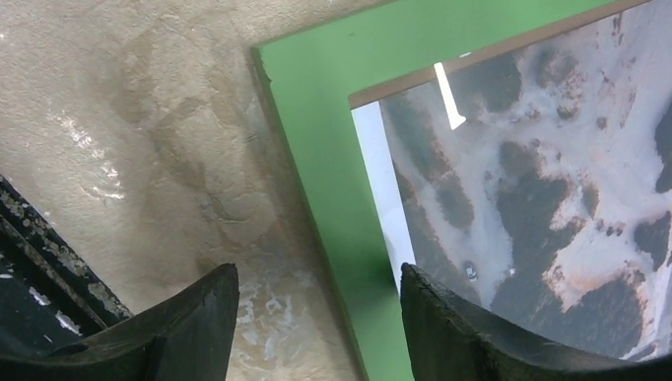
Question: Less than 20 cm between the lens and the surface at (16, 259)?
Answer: yep

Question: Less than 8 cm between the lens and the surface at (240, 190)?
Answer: nope

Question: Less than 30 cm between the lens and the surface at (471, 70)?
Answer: yep

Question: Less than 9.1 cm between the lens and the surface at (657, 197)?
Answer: nope

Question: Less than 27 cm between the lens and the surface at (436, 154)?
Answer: yep

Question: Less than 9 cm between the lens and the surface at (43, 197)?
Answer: nope

